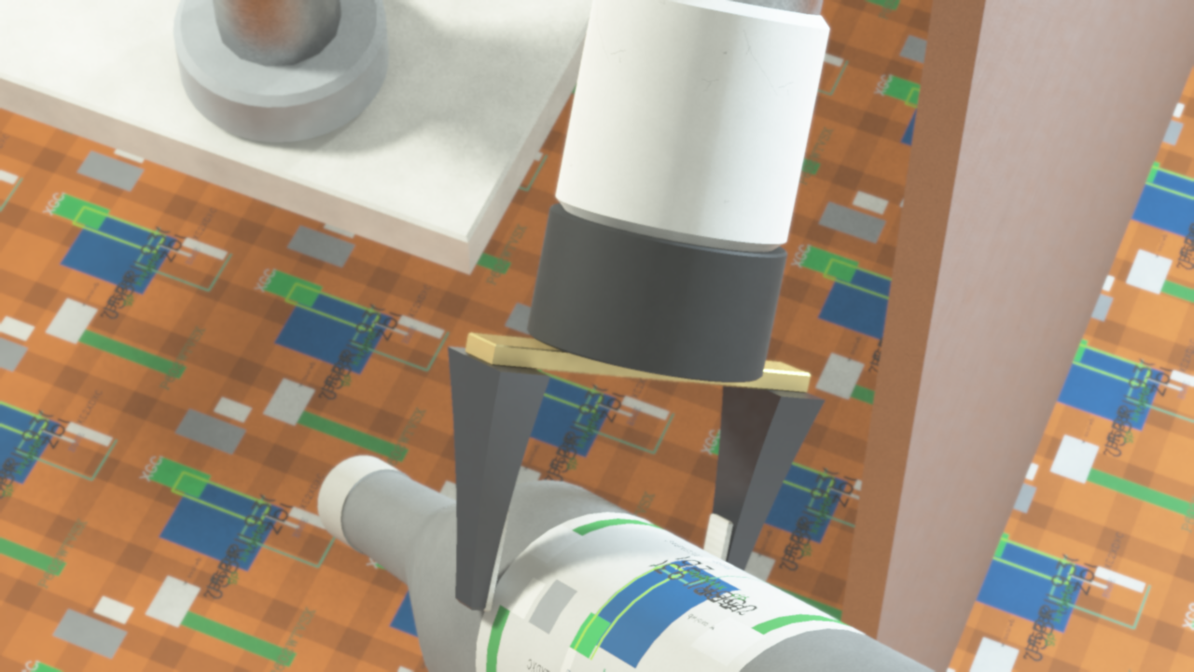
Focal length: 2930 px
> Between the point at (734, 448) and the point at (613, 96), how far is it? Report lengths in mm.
123 mm.
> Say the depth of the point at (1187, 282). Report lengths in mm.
2222 mm.
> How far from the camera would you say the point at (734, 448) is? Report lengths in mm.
875 mm.
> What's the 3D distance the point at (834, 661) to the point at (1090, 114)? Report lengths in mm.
956 mm.
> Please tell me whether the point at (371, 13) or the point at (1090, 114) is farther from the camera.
The point at (1090, 114).
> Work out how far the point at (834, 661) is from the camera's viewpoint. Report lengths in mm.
740 mm.
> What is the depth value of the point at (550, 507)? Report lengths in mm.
858 mm.
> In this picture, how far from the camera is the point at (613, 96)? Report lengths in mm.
812 mm.
